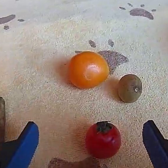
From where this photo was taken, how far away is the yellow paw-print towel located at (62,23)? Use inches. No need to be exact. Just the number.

10

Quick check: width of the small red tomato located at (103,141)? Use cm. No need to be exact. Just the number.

3

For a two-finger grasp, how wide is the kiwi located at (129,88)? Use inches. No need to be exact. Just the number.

1

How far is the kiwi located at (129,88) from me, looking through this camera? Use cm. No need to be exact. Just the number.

17

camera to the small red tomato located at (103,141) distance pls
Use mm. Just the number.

128

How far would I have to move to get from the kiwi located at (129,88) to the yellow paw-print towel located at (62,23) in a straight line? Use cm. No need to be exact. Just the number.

15

